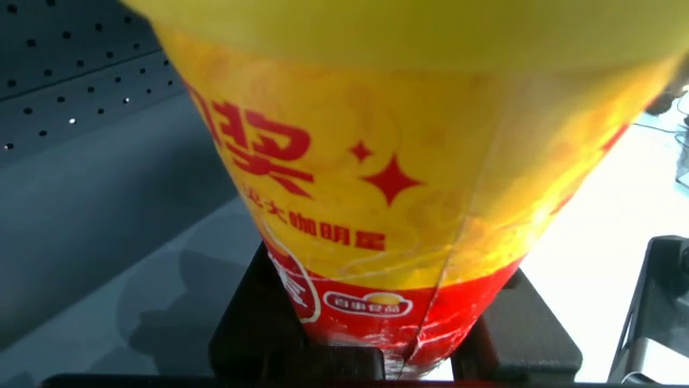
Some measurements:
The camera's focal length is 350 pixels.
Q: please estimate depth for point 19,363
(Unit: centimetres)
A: 19.8 cm.
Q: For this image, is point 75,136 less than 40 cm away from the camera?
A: Yes.
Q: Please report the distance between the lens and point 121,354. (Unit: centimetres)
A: 21.3 cm.
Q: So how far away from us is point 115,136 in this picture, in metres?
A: 0.320 m.
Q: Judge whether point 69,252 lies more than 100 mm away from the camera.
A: Yes.
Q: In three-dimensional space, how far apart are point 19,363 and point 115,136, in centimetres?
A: 19.3 cm.
